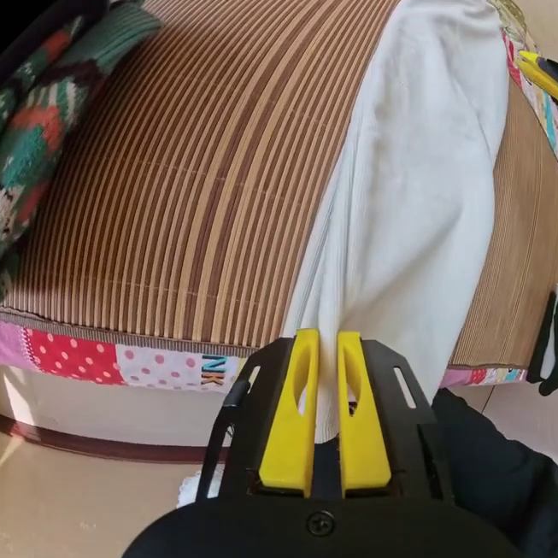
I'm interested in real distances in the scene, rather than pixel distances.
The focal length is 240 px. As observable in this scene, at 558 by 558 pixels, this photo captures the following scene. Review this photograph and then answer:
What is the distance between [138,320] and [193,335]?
64mm

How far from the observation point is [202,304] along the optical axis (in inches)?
10.10

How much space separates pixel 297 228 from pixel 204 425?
87.5 centimetres

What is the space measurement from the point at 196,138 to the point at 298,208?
13.7 centimetres

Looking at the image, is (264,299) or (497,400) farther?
(497,400)

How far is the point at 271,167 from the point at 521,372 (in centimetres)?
110.1

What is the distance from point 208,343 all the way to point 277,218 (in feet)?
0.511

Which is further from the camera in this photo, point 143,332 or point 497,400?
point 497,400

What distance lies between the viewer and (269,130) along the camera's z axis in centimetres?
25.0

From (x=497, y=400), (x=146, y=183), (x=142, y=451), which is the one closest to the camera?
(x=146, y=183)

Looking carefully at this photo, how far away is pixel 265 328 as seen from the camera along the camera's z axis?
275 millimetres

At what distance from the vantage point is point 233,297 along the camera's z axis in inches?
10.36

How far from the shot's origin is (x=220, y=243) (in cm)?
25.6

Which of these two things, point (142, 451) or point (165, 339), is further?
point (142, 451)

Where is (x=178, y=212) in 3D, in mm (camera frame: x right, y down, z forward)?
(-105, -71, 242)

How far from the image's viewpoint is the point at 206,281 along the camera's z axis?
0.839 feet

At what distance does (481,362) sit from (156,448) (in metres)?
1.163

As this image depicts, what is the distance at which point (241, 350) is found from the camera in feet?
0.882

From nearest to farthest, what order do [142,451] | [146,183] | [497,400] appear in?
[146,183] < [142,451] < [497,400]

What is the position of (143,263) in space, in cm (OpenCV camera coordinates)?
(-14.2, -2.2, 23.8)

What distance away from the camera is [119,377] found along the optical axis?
24.9 cm

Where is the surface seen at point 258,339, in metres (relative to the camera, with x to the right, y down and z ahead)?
(-0.025, 0.069, 0.274)

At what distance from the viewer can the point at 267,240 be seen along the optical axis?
0.267 meters
